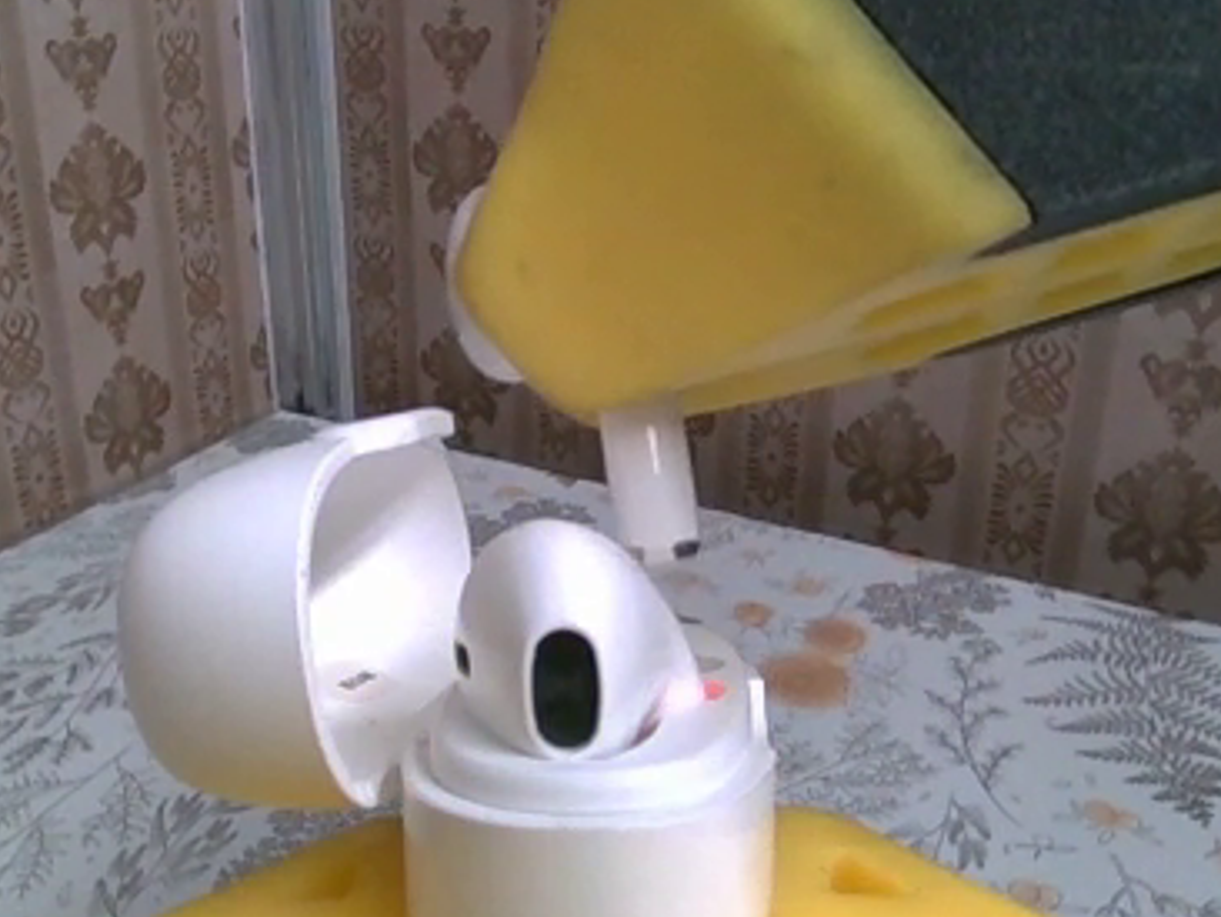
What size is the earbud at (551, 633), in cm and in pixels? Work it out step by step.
Physical size ≈ 1.2 cm
Edge pixels: (488, 547), (630, 741)
Size in pixels = √((630 - 488)² + (741 - 547)²) = 240 px
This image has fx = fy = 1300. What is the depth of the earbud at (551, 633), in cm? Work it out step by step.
Depth = focal length · physical size / size in pixels = 1300 · 1.2 / 240 = 6.5 cm
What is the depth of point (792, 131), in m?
0.075
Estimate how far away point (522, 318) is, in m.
0.094
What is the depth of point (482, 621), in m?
0.067
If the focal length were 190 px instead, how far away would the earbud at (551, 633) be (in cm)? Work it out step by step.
Depth = focal length · physical size / size in pixels = 190 · 1.2 / 240 = 0.9 cm
